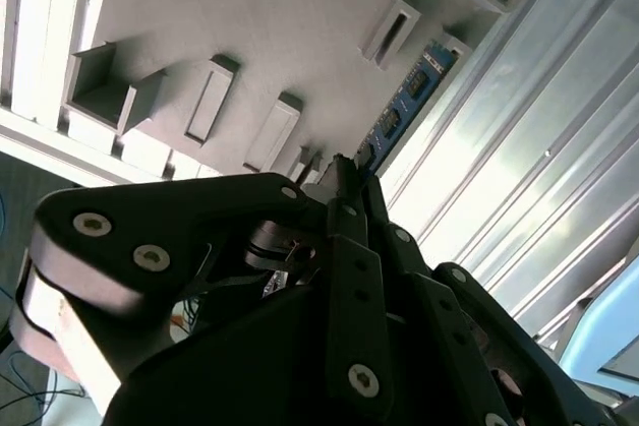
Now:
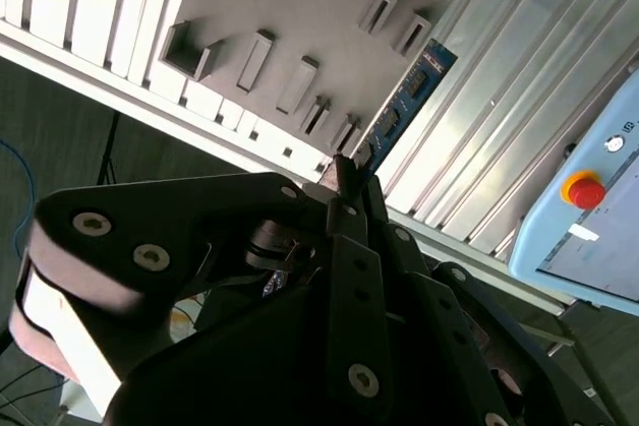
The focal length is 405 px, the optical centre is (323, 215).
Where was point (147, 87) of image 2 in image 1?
[65, 132]
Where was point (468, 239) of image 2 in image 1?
hidden
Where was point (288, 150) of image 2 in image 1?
hidden
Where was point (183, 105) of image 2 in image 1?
[118, 156]
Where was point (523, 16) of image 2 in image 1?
[605, 36]
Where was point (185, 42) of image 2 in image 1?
[110, 73]
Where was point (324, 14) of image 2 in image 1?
[309, 33]
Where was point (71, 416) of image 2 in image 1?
out of view
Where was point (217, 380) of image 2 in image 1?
on the gripper
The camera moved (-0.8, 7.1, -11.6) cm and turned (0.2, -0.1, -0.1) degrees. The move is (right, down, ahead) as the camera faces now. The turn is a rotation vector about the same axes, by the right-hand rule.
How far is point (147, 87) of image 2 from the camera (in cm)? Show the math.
In image 1: (65, 132)
Lens distortion: small
Corrected for the turn = (65, 132) rotated by (-0.2, 0.1, 0.1) degrees = (66, 133)
Disparity in x = 66 - 147 = -81 px
Pixels from centre = 66 - 323 = -257 px
Depth = (focal length · move right - pixels from centre · move ahead) / disparity = (405 · (-0.8) - (-257) · (-11.6)) / (-81) = (-324 - 2981.2) / (-81) = -3305.2 / (-81) = 40.8 cm
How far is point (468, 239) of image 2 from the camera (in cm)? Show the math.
In image 1: hidden, so can't triangulate
Estimated depth ≈ 48.6 cm
